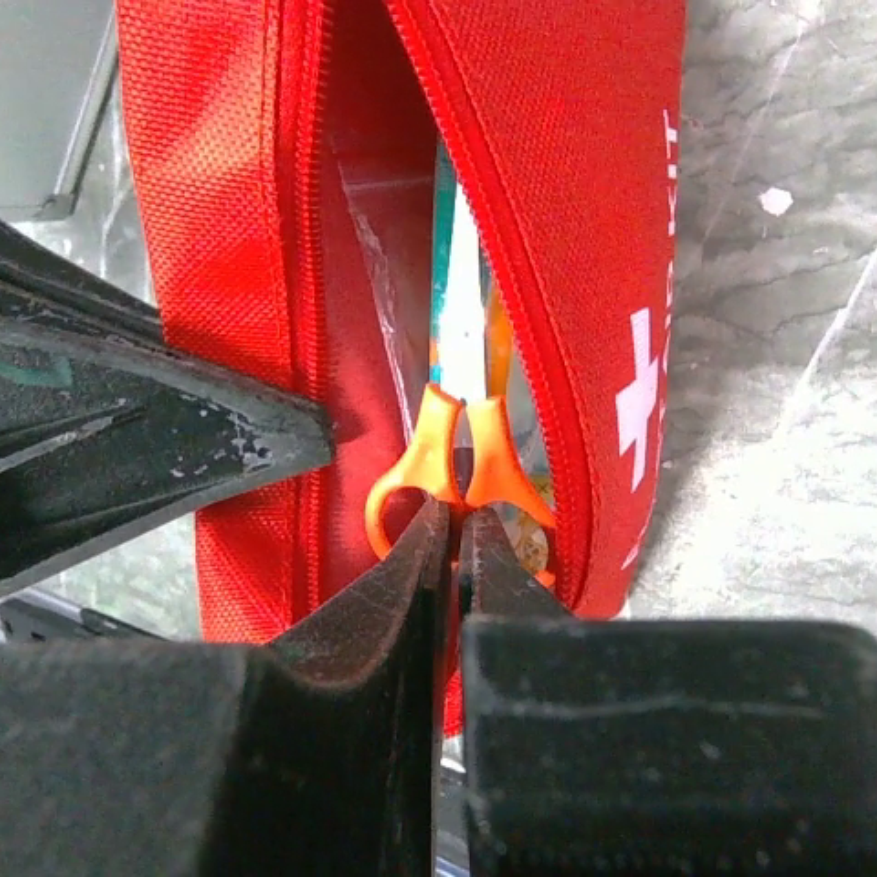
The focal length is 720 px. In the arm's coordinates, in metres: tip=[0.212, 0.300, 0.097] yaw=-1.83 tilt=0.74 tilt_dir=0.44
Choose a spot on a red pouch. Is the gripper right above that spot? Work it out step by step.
Red pouch: at (260, 101)
Going straight down, the gripper lands at: (625, 407)
Offset right in the image ≈ -0.016 m
Offset up in the image ≈ 0.076 m
Image right, in the arm's axes = (cos(yaw), sin(yaw)) = (cos(-1.83), sin(-1.83)) = (-0.256, -0.967)
Image up, in the arm's axes = (-sin(yaw), cos(yaw)) = (0.967, -0.256)
Move = offset right × image right + offset up × image up = -0.016 × (-0.256, -0.967) + 0.076 × (0.967, -0.256) = (0.078, -0.004) m
Goal = tip + move = (0.212, 0.300) + (0.078, -0.004) = (0.290, 0.296) m
Length of the move = √(0.078² + (-0.004)²) = 0.078 m
Lined up (within 0.02 m)? 0.078 ≥ 0.02, so no
